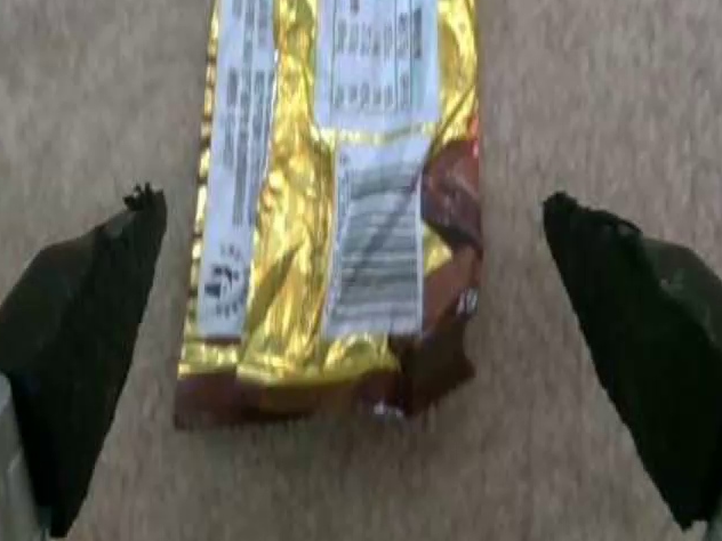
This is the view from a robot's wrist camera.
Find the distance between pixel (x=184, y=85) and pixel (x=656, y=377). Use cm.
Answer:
11.4 cm.
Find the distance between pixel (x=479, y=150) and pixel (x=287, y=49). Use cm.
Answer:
5.1 cm.
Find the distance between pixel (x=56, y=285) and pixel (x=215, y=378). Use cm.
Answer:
4.7 cm.
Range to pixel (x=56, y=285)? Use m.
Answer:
0.086 m.
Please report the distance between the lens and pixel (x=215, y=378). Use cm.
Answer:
12.6 cm.
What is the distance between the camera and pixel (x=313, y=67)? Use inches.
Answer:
5.3 in.
